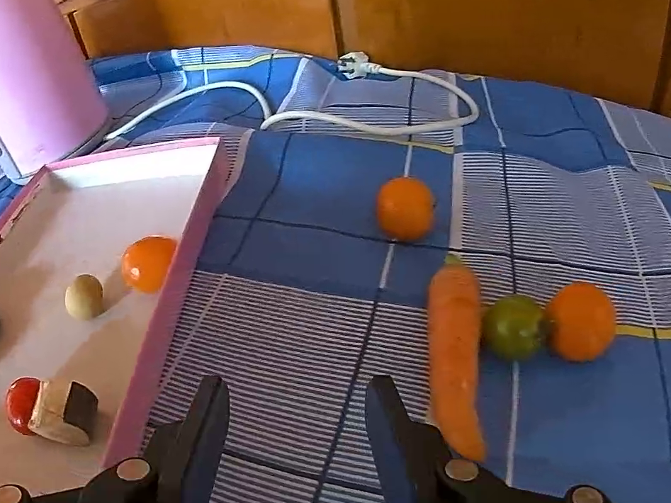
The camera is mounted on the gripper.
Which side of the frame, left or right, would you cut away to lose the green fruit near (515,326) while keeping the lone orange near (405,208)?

Right

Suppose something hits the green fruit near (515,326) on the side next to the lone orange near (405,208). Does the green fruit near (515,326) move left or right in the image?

Right

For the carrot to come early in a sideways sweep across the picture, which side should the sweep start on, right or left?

Right

